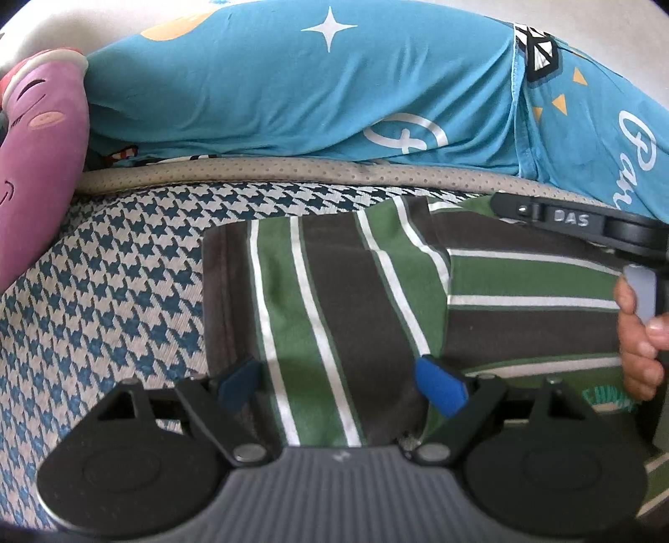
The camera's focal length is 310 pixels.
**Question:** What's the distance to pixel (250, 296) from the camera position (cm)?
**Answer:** Approximately 17.8 centimeters

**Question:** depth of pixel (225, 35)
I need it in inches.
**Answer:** Approximately 8.4 inches

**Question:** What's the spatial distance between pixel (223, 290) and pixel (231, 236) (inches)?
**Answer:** Approximately 1.8 inches

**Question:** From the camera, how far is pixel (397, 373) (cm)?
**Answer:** Approximately 14.6 centimeters

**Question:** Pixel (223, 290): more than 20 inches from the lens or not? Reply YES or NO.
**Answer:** NO

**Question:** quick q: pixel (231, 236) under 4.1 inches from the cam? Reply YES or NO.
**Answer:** NO

